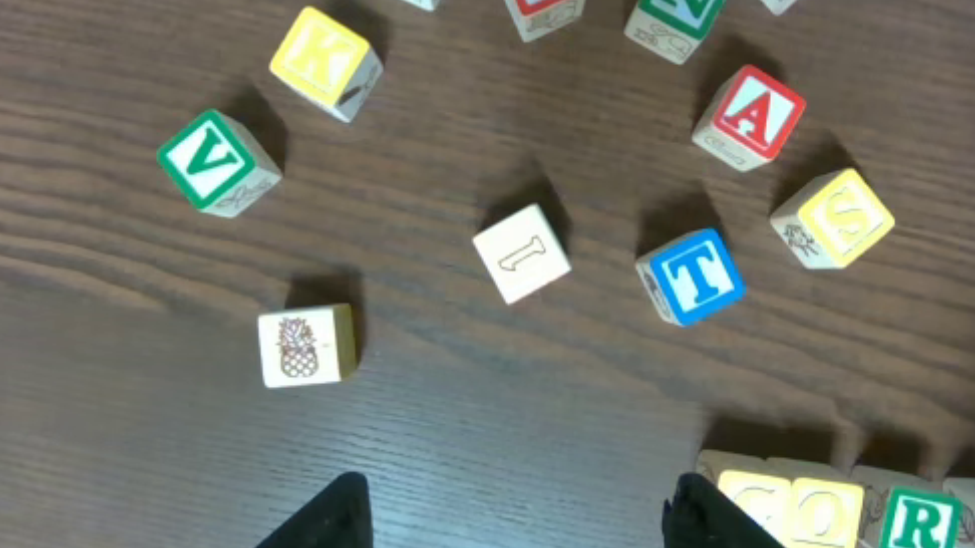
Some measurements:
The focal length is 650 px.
Prompt: Quick one: is the red-lettered cube at [757, 107] under 8cm wide?
Response: yes

Prompt: how wide would u say the yellow-faced cube at [833, 221] is
Give it in centimeters.
Response: 3.9

